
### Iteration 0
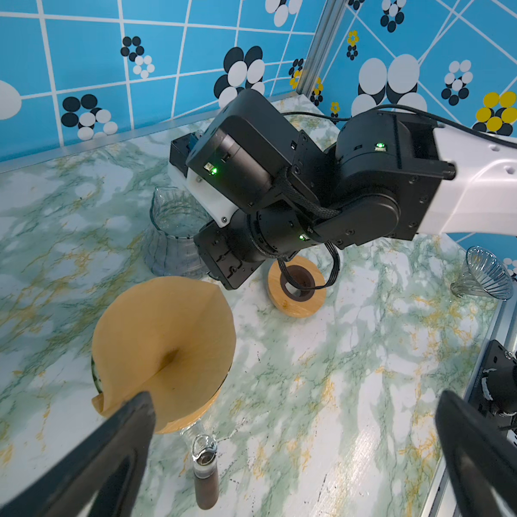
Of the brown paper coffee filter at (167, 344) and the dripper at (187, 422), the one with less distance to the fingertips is the dripper.

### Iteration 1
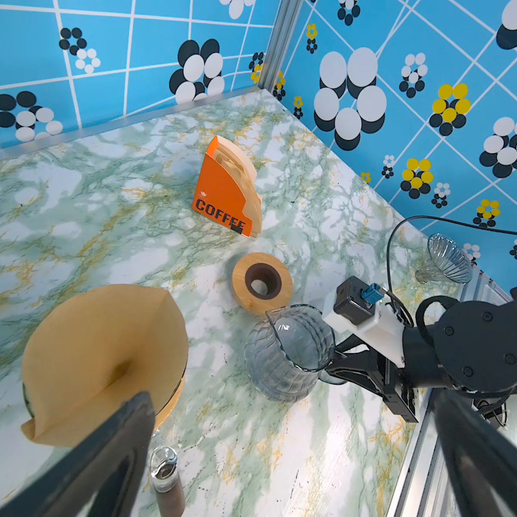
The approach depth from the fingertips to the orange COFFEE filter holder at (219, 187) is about thirty-eight centimetres.
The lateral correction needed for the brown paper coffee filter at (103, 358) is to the left.
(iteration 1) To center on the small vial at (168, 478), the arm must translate left.

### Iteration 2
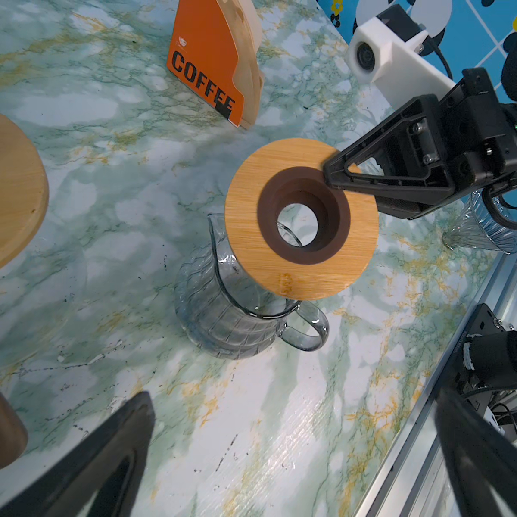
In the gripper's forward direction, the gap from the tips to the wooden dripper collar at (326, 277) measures nine centimetres.

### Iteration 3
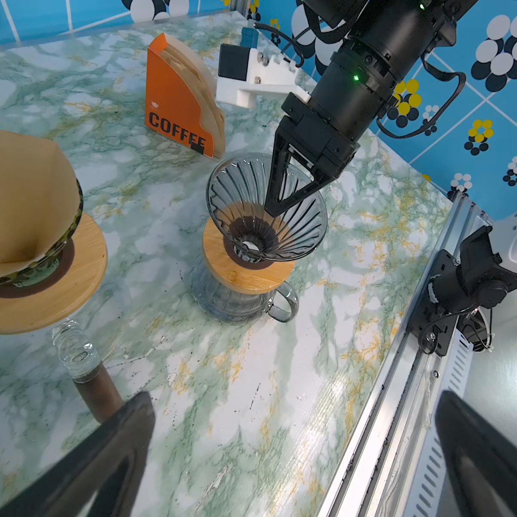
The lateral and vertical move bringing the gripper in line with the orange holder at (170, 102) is seventeen centimetres left and seven centimetres up.
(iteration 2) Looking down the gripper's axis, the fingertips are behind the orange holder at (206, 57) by thirty-three centimetres.

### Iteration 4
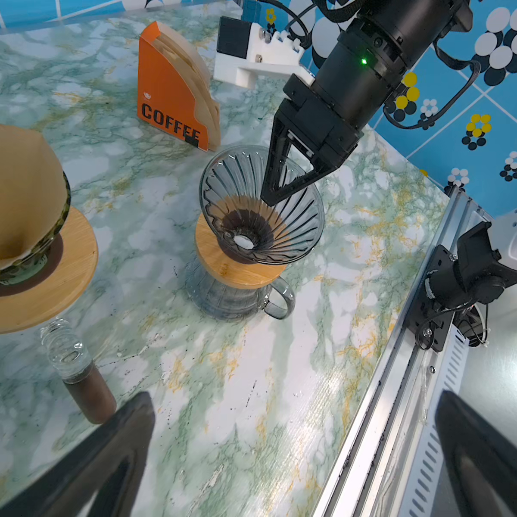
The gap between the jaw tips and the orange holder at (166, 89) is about forty-three centimetres.

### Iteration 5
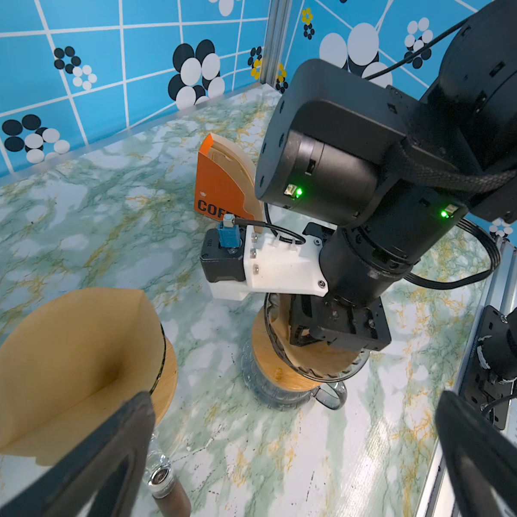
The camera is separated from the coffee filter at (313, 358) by twenty-four centimetres.
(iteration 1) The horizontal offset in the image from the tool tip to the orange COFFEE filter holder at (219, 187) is eleven centimetres left.
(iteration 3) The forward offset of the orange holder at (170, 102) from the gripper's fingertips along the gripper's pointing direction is thirty-nine centimetres.
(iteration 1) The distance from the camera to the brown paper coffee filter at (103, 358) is twenty-three centimetres.
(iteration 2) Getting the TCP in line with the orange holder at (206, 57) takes ten centimetres left and eleven centimetres up.
